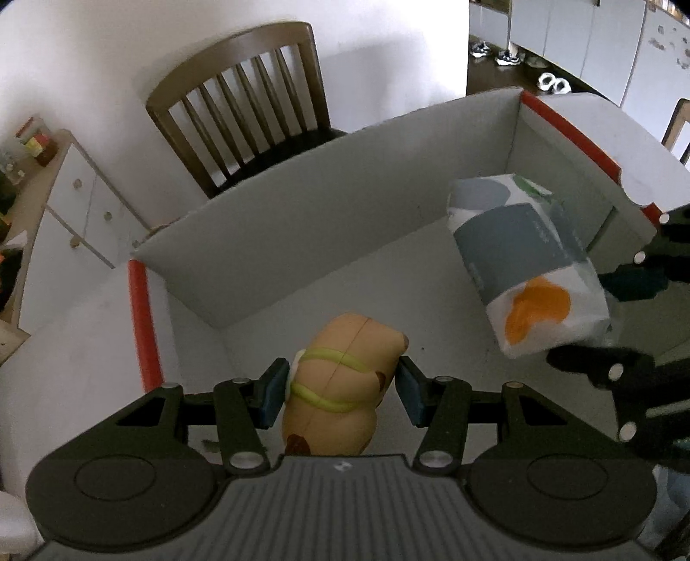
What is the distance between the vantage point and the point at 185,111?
2.113 ft

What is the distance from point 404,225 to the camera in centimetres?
24.1

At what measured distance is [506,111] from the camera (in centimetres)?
18.4

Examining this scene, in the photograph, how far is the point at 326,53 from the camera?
0.756m

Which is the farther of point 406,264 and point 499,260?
point 406,264

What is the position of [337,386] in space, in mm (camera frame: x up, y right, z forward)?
(-34, -2, 108)

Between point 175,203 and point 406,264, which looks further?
point 175,203

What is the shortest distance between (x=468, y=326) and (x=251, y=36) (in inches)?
31.50

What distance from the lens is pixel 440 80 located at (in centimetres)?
98.1

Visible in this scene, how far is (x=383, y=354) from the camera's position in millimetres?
119

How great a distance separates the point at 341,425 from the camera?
0.105 meters

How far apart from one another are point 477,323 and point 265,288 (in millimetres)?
151

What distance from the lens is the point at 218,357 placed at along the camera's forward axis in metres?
0.206

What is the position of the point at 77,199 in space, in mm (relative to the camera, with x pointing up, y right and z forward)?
(207, -619, 544)

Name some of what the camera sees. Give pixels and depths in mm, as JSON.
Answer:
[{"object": "pack", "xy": [522, 268], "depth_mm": 109}, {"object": "white cardboard box", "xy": [302, 216], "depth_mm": 187}, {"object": "dark wooden chair", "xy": [250, 99], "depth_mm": 737}]

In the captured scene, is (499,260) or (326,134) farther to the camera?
(326,134)

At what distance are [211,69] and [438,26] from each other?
0.746 meters

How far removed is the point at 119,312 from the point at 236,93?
2.303ft
